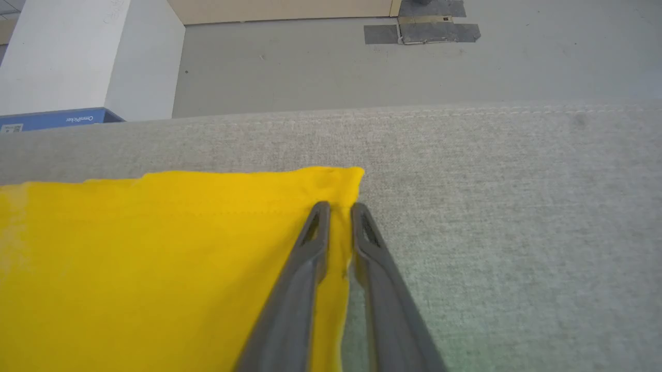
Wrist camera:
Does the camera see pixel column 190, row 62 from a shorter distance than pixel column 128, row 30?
No
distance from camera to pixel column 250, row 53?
53.9 cm
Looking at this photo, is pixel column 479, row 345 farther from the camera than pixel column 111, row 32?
No
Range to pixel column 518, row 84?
48.9 cm
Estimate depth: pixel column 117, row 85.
37.9 cm
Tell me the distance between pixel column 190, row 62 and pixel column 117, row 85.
20.0 cm
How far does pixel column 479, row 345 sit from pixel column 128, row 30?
57.8 cm
